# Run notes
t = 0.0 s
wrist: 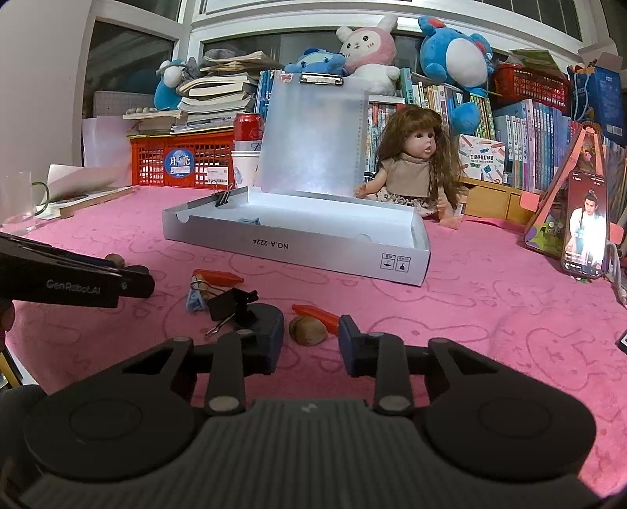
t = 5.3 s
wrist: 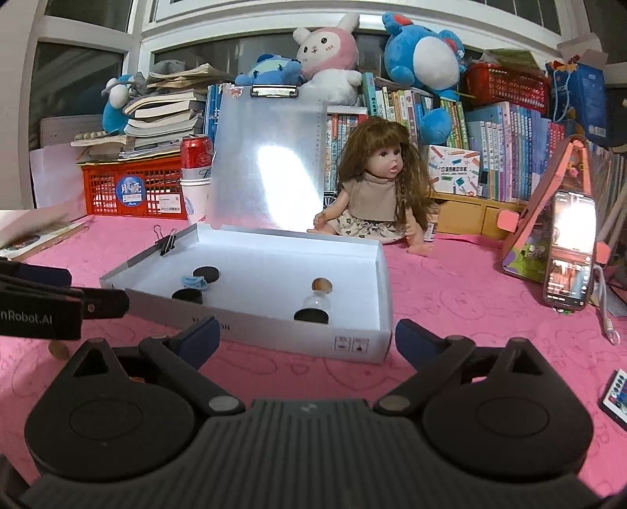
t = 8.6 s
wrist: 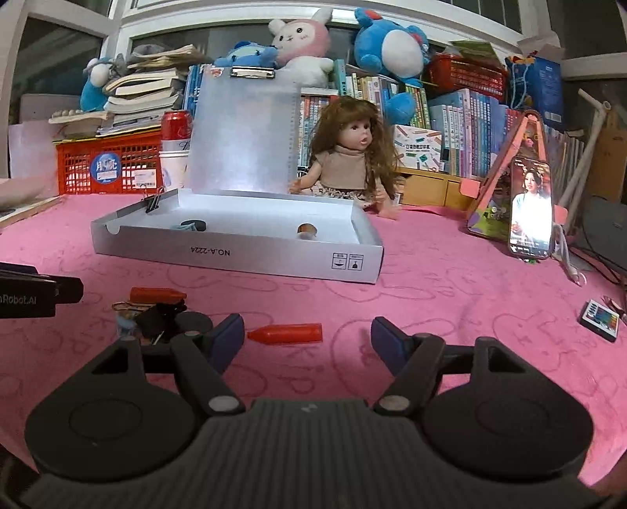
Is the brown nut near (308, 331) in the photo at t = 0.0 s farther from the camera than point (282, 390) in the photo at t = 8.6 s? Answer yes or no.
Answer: Yes.
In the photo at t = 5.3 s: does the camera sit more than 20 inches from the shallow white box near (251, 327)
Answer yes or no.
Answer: No.
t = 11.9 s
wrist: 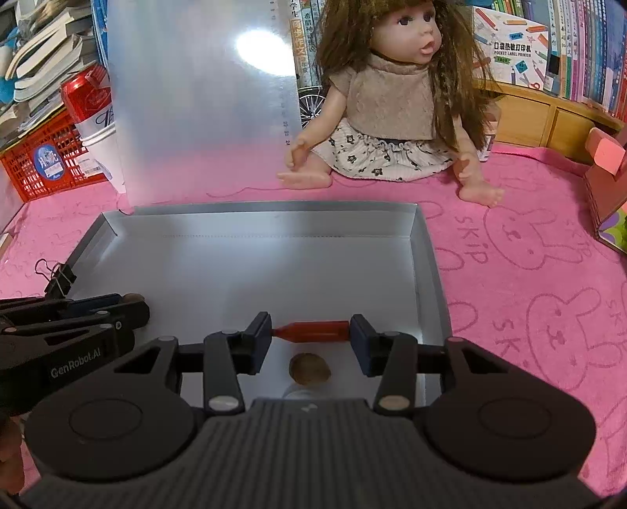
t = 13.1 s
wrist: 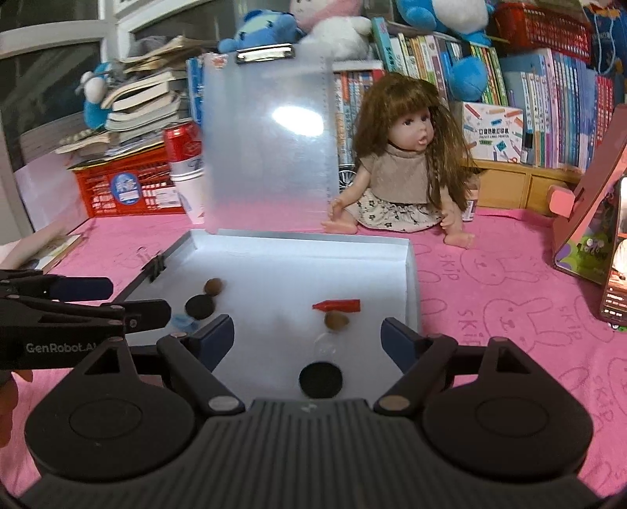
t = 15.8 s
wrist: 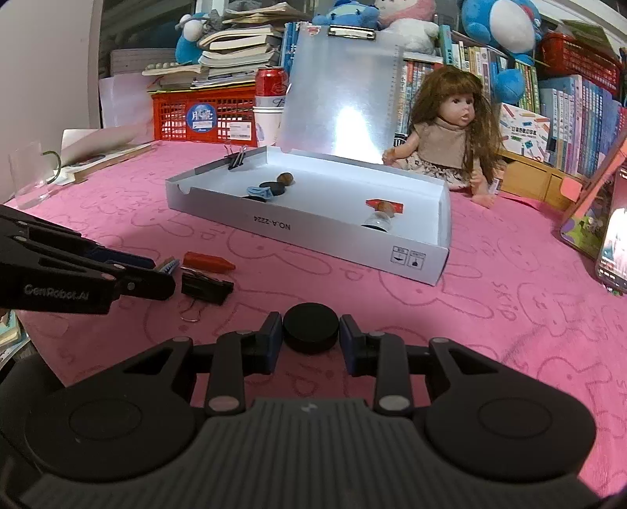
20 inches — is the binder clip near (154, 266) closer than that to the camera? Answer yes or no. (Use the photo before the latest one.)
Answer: Yes.
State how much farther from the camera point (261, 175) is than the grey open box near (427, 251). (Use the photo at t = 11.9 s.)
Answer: 5 inches.
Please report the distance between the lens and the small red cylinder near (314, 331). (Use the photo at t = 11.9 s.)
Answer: 7 inches.
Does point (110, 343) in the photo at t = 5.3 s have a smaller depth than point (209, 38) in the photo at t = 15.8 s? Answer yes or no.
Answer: Yes.
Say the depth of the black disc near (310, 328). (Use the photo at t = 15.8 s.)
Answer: 6 inches.
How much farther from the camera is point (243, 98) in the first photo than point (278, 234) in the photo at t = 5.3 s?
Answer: 6 inches.
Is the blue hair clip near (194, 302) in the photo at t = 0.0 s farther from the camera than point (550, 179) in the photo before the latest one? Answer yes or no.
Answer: No.
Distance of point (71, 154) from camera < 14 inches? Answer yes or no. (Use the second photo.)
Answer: No.
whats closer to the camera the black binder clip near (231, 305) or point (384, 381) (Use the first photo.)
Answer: Point (384, 381).
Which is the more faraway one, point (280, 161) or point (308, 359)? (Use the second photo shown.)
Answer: Point (280, 161).
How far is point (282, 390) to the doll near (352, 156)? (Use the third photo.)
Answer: 19 inches.
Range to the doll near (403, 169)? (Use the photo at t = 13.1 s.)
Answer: 15 inches.
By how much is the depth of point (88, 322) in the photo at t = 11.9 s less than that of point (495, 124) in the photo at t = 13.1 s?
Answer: 10 inches.
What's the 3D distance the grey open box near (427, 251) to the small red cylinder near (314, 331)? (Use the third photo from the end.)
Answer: 3 inches.
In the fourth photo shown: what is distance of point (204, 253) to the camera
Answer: 9 inches.
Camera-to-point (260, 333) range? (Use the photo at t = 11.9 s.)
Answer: 4 inches.
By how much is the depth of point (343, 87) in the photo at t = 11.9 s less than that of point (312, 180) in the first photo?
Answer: 14 inches.
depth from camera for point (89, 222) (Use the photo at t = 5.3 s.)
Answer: 23 inches.
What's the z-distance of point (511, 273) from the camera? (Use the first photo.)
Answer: 12 inches.
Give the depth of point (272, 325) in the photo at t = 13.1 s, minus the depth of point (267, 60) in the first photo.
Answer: -12 inches.
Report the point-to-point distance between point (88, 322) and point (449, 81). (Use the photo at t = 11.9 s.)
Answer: 13 inches.
